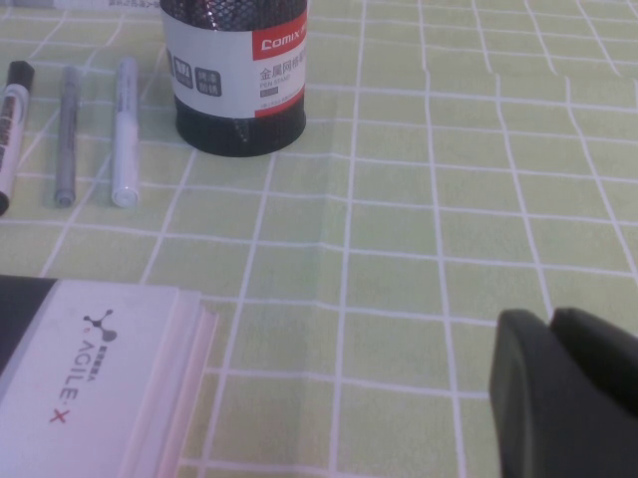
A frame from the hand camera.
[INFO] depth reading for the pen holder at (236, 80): 326 mm
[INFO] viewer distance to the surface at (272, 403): 241 mm
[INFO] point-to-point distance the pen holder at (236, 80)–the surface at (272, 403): 177 mm
